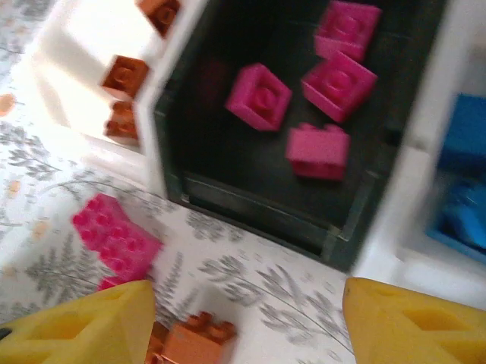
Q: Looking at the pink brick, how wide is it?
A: 1.5 inches
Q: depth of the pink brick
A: 7.6 inches
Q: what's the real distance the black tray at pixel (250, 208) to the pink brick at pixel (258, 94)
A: 3.1 inches
